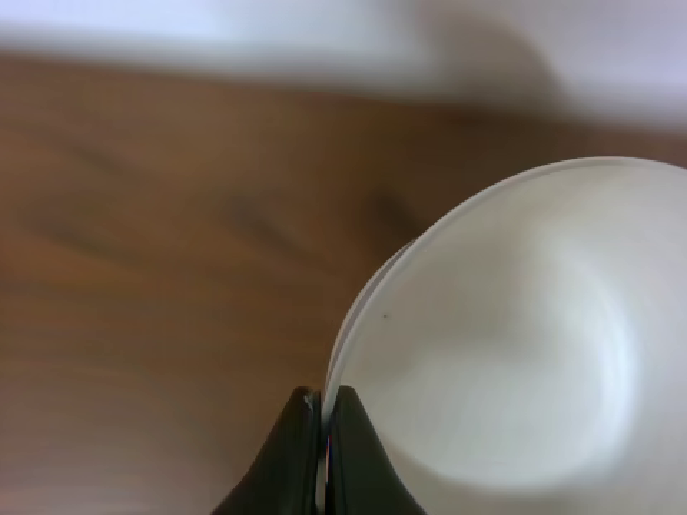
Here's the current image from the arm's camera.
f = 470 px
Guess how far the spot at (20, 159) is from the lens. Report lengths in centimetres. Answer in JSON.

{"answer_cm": 24.2}

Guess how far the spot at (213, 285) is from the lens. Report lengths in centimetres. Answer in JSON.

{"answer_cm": 24.7}

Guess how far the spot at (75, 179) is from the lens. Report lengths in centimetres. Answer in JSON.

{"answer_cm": 24.5}

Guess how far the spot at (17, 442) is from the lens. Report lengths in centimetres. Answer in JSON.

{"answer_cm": 21.6}

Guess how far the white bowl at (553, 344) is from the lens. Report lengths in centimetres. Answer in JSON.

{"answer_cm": 13.3}

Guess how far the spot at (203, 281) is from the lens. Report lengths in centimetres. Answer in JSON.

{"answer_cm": 24.6}

